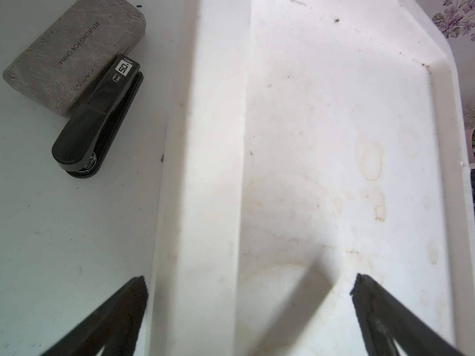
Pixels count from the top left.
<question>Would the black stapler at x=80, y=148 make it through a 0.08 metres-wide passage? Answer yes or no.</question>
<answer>yes</answer>
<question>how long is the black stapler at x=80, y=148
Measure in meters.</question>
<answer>about 0.15 metres</answer>
